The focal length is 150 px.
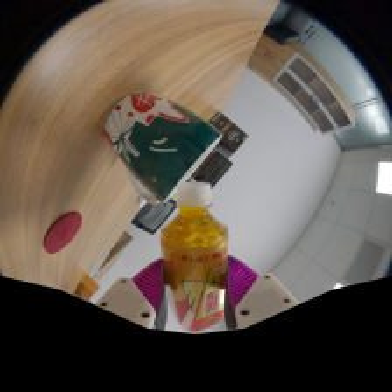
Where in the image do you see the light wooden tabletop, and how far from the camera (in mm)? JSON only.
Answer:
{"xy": [88, 105], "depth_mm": 81}

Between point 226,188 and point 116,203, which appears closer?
point 116,203

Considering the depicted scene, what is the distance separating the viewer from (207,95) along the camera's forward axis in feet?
0.97

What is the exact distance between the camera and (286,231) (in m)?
1.87

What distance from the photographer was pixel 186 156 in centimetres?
10.0

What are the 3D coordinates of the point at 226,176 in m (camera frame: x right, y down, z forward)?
(0.351, -0.229, 1.784)

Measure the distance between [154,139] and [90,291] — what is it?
28.23 inches

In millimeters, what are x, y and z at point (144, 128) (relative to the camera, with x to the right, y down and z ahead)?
(-40, -50, 103)

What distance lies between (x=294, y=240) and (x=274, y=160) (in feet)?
4.11

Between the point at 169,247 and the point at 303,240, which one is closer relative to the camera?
the point at 169,247

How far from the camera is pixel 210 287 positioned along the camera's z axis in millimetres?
105

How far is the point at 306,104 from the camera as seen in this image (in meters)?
1.41

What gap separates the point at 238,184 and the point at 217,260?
5.808 ft

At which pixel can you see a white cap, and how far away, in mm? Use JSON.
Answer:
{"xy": [195, 195], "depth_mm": 109}

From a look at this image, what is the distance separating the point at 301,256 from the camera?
5.584ft

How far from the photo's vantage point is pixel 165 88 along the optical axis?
0.512ft

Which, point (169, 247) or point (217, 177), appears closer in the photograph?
point (169, 247)

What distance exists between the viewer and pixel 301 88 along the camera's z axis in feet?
4.11

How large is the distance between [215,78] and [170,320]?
2023 millimetres
